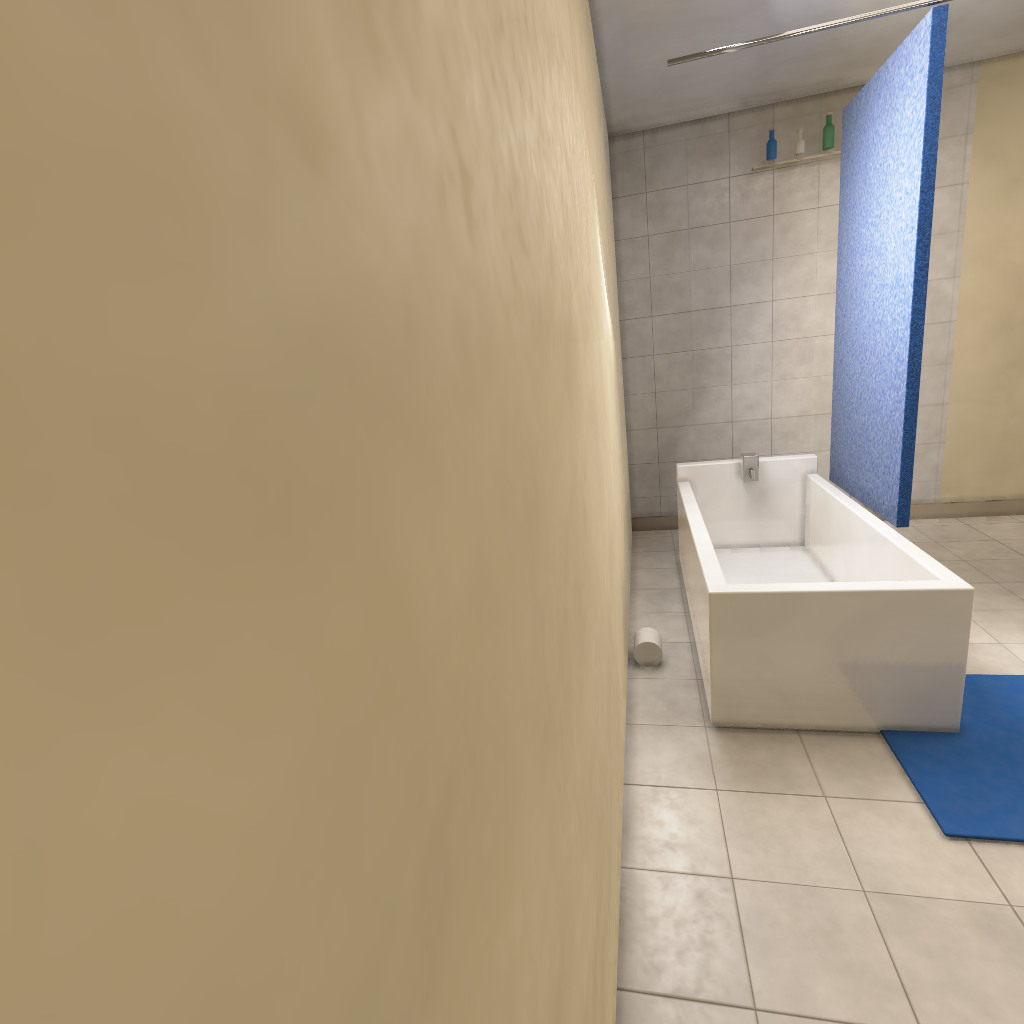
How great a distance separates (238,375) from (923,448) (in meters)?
4.425

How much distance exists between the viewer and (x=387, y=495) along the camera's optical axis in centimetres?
25.9

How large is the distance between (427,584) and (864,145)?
126.66 inches

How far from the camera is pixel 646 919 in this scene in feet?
4.400

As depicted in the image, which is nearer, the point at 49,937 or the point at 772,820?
the point at 49,937

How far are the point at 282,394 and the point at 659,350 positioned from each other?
3902 millimetres

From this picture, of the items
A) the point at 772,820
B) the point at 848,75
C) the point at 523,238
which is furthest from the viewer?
the point at 848,75

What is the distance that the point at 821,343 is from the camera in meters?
3.566

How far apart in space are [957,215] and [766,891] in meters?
3.795

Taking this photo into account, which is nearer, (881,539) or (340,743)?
(340,743)

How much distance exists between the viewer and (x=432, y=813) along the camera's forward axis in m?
0.291

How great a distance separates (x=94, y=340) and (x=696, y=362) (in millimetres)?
3991

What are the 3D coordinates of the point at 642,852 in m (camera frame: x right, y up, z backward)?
(0.356, -0.930, -1.519)

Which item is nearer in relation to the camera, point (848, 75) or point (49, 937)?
point (49, 937)

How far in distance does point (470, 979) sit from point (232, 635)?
30.5 centimetres

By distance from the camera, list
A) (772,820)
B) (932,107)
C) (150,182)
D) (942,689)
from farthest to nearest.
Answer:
(932,107)
(942,689)
(772,820)
(150,182)

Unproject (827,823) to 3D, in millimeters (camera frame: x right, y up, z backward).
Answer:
(874, -862, -1540)

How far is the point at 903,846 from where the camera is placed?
144.7 centimetres

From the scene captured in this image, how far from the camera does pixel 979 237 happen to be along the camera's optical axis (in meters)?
3.242

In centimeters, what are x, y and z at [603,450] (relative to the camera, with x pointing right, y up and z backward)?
(27.3, 18.3, -165.9)

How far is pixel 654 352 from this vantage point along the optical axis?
3794 millimetres

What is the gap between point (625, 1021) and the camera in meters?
1.143

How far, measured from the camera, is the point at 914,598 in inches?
67.13
